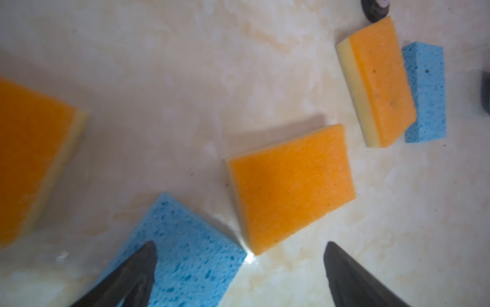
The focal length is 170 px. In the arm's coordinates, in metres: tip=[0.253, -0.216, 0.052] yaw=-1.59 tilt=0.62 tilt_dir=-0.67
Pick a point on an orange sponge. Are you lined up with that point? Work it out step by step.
Orange sponge: at (291, 179)
Going straight down, the gripper lands at: (218, 229)
Gap right in the image ~ 0.058 m
Gap up in the image ~ 0.031 m
Image right, in the arm's axes = (cos(yaw), sin(yaw)) = (cos(-1.59), sin(-1.59)) = (-0.019, -1.000)
Image up, in the arm's axes = (-sin(yaw), cos(yaw)) = (1.000, -0.019)
Move = gap right * image right + gap up * image up = 0.058 * (-0.019, -1.000) + 0.031 * (1.000, -0.019) = (0.030, -0.059) m
New position = tip + move = (0.253, -0.216) + (0.030, -0.059) = (0.283, -0.275) m
Distance to move = sqrt(0.030**2 + (-0.059)**2) = 0.066 m
Lined up (within 0.02 m)? 0.066 >= 0.02, so no
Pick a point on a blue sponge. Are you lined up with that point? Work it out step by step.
Blue sponge: at (422, 55)
Going straight down, the gripper lands at: (218, 229)
Gap right in the image ~ 0.272 m
Gap up in the image ~ 0.171 m
Image right, in the arm's axes = (cos(yaw), sin(yaw)) = (cos(-1.59), sin(-1.59)) = (-0.019, -1.000)
Image up, in the arm's axes = (-sin(yaw), cos(yaw)) = (1.000, -0.019)
Move = gap right * image right + gap up * image up = 0.272 * (-0.019, -1.000) + 0.171 * (1.000, -0.019) = (0.166, -0.275) m
New position = tip + move = (0.253, -0.216) + (0.166, -0.275) = (0.419, -0.491) m
Distance to move = sqrt(0.166**2 + (-0.275)**2) = 0.321 m
Lined up (within 0.02 m)? 0.321 >= 0.02, so no
